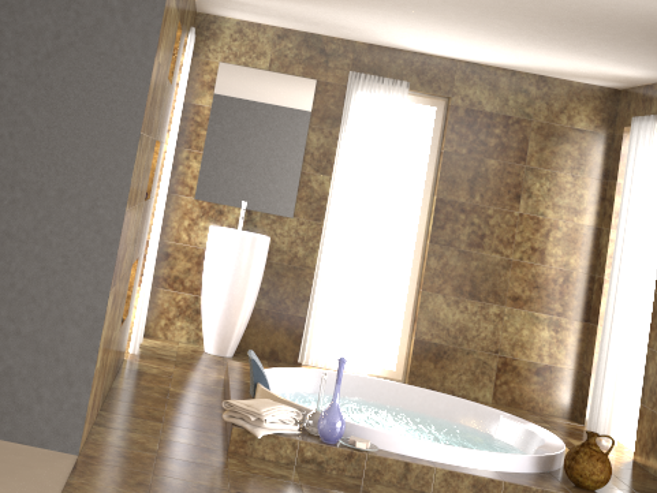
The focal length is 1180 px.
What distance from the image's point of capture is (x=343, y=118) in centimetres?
920

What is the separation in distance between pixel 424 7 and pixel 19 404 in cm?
334

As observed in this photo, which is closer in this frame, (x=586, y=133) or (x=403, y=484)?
(x=403, y=484)

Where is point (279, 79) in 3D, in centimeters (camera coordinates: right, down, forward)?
(-37, -128, 916)

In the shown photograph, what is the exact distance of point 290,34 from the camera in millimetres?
9156

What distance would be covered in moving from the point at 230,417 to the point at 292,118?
3.52m

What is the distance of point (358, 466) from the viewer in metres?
6.14

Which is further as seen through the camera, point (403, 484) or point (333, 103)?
point (333, 103)

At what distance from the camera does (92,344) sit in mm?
5370

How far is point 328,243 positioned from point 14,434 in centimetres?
423

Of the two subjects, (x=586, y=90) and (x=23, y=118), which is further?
(x=586, y=90)

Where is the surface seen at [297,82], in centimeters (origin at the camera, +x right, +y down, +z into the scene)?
(-23, -126, 918)

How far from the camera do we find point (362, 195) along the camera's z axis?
9.26 meters

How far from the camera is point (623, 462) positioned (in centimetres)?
819

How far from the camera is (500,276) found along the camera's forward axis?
9427 millimetres

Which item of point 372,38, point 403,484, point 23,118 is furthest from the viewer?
point 372,38

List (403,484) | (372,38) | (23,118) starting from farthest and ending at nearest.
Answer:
(372,38) → (403,484) → (23,118)

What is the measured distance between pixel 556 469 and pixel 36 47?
355 cm

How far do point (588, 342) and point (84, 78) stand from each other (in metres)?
5.36

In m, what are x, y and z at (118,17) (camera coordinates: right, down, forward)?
(-0.96, -1.03, 5.28)

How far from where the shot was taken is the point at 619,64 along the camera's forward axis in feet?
26.6

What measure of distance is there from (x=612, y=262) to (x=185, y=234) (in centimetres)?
312

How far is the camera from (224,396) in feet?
24.5
